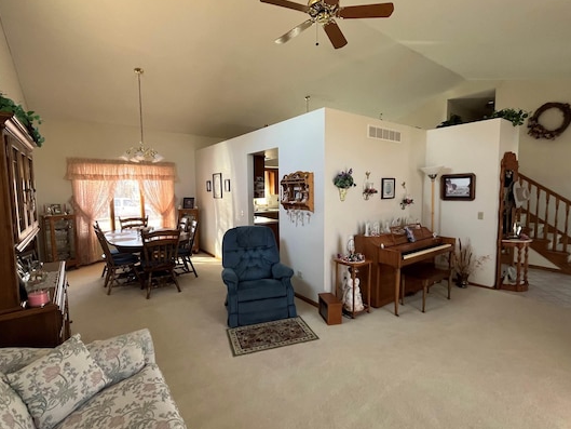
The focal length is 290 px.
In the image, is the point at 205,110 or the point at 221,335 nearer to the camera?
the point at 221,335

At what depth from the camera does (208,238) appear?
268 inches

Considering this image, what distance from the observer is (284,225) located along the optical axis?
4347 millimetres

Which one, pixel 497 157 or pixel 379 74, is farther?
pixel 379 74

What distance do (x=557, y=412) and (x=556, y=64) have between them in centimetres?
473

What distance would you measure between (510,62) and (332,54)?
8.80ft

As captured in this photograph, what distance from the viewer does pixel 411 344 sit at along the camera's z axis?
9.41 ft

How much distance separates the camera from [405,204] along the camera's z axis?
4522mm

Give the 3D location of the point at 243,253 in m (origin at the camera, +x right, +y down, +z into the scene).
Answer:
(-0.53, 0.49, 3.67)

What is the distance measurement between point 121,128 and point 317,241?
5037 mm

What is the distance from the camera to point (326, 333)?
10.2 ft

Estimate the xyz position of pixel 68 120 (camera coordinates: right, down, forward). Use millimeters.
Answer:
(-4218, -1831, 5611)

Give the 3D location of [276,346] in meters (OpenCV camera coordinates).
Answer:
(-0.08, 1.29, 2.85)

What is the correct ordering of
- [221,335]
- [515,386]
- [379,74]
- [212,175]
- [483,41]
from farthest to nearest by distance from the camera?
[212,175]
[379,74]
[483,41]
[221,335]
[515,386]

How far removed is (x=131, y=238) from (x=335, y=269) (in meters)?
3.33

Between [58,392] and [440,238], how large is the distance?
439cm

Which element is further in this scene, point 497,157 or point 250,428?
point 497,157

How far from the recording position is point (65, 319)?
2399 millimetres

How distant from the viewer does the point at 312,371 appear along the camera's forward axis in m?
2.48

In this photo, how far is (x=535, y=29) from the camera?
3196mm

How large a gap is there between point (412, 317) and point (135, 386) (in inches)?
119

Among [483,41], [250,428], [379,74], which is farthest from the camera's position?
[379,74]

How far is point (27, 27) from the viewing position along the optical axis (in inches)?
130
